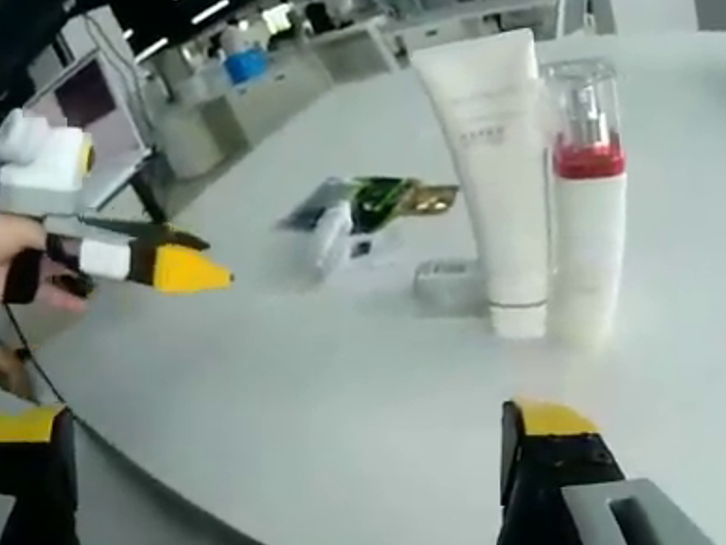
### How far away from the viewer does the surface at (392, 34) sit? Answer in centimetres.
Roughly 215.0 centimetres.

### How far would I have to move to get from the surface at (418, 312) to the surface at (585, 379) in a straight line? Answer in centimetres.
Looks like 14.1 centimetres.

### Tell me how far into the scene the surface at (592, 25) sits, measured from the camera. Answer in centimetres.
Close to 204.3 centimetres.

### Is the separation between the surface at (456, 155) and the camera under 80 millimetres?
Nope.

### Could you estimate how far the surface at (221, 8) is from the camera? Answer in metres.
3.966 metres.

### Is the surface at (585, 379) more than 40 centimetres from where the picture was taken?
Nope.

